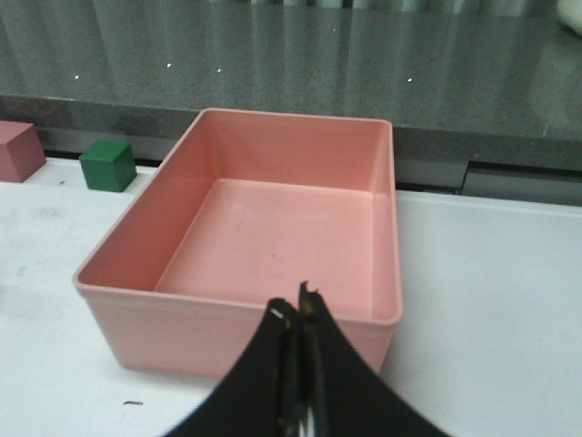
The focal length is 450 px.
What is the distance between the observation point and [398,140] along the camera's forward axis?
1.860 feet

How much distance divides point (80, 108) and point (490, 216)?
0.56m

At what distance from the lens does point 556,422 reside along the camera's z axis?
0.35 metres

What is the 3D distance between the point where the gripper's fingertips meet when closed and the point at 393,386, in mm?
295

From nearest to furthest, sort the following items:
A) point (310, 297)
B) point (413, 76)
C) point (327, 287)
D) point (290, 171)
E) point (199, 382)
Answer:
point (310, 297), point (199, 382), point (327, 287), point (290, 171), point (413, 76)

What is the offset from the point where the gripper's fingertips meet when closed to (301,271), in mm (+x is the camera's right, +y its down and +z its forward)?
(11, 36, 361)

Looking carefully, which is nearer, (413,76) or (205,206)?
(205,206)

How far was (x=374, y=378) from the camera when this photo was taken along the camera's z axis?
0.08m

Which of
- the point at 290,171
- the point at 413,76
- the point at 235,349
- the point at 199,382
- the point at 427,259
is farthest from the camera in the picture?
the point at 413,76

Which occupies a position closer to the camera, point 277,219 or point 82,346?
point 82,346

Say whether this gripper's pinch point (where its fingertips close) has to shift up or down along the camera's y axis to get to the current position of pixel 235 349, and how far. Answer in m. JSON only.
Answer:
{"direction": "down", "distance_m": 0.076}

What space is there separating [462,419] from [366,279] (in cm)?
15.7

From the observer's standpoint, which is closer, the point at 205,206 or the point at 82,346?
the point at 82,346

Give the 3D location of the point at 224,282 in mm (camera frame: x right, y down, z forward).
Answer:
(-66, 77, 464)

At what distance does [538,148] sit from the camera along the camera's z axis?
537 mm

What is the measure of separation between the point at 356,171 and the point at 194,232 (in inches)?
8.71

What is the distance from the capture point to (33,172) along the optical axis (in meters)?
0.64

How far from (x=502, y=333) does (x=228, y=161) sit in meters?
0.38

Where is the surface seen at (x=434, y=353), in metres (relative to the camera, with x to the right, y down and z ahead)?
(0.130, 0.129, 0.400)

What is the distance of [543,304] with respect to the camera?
449 mm

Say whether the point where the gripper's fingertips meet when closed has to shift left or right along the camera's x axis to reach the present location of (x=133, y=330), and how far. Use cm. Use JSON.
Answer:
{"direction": "left", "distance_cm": 12.3}

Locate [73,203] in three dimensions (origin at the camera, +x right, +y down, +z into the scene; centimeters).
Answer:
(-27.7, -0.6, 58.2)

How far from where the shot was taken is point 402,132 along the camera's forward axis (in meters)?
0.56

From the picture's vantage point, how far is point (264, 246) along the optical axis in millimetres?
510

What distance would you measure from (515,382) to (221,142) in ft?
1.37

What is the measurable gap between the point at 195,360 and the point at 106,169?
319 millimetres

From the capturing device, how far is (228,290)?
45.5 cm
